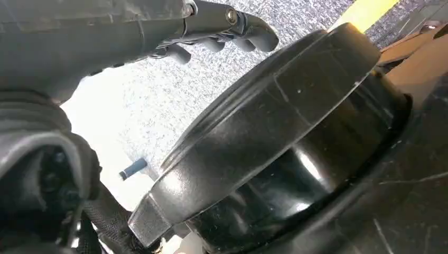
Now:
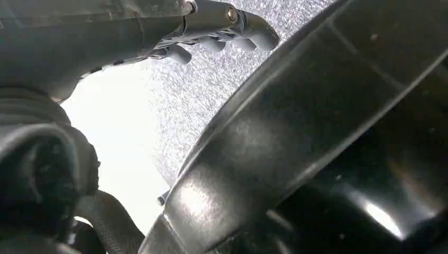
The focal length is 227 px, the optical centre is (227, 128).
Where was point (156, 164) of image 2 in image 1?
[118, 137]
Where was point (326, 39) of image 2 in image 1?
[271, 89]
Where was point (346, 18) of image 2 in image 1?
[284, 77]
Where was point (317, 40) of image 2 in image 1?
[266, 89]
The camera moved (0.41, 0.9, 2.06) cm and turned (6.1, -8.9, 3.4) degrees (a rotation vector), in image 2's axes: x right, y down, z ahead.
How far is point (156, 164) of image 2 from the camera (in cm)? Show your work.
Same point in image 1: (118, 137)
Lens distortion: small
With the camera's turn undone = (118, 137) rotated by (-6.1, 8.9, -3.4) degrees = (159, 165)
Disparity in x = 159 - 156 = 3 px, too small to triangulate
Depth ~ 96.9 cm
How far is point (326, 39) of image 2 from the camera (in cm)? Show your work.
Same point in image 1: (271, 89)
Lens distortion: small
With the camera's turn undone = (271, 89) rotated by (-6.1, 8.9, -3.4) degrees = (306, 109)
Disparity in y = 109 - 39 = 70 px
Pixels from centre = 109 - 128 = -19 px
Depth = (focal length * move down - pixels from centre * move ahead) / disparity = (227 * 0.9 - (-19) * 2.06) / 70 = (204.3 - (-39.14)) / 70 = 243.44 / 70 = 3.5 cm
